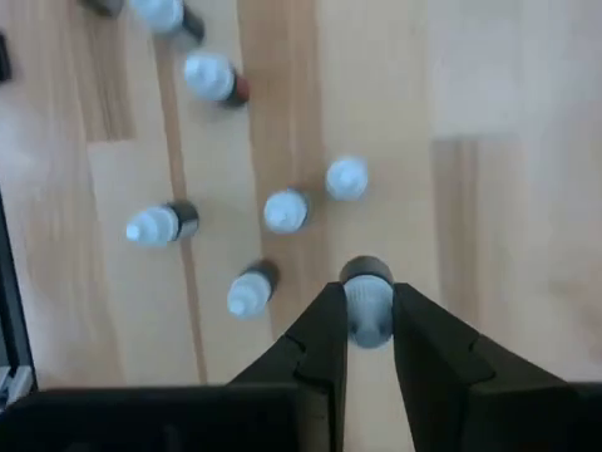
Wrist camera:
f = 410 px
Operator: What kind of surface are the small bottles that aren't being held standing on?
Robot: A wooden surface
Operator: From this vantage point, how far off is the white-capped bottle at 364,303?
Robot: 10.3 cm
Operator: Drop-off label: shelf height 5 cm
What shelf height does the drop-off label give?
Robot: The label gives a shelf height of 5 cm.
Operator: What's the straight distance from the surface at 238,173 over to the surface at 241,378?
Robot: 16.0 cm
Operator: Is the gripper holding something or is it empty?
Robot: Holding something
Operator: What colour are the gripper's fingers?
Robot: Black
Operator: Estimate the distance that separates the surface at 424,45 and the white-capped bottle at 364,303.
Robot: 14.4 cm
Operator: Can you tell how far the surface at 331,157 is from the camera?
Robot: 20.4 cm
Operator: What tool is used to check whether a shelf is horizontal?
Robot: A spirit level
